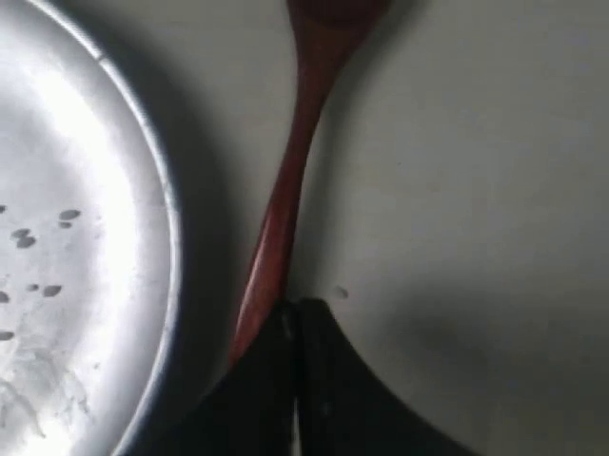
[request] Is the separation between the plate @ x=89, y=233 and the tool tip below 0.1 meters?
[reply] Yes
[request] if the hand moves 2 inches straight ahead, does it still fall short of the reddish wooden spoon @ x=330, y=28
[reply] Yes
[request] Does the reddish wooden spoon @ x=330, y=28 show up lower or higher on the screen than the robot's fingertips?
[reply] Higher
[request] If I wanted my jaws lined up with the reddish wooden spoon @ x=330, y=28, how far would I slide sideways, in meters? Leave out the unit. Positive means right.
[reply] 0.010
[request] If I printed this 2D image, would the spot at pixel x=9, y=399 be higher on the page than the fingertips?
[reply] No
